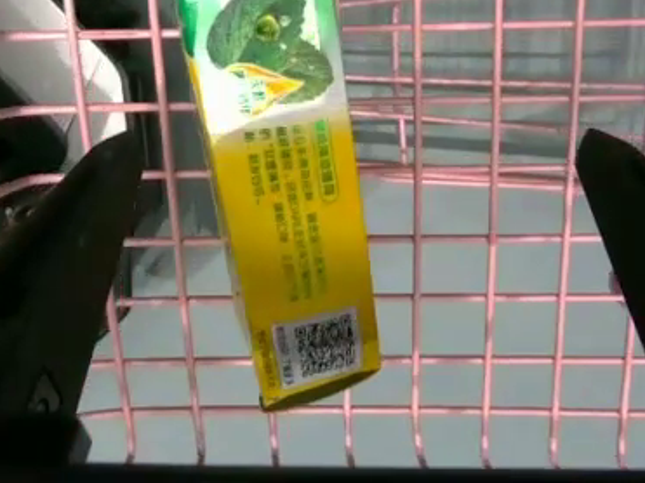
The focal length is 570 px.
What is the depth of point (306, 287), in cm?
16.5
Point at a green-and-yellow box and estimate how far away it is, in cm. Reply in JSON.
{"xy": [272, 153], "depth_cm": 15.4}
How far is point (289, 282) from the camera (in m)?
0.163
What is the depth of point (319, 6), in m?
0.148
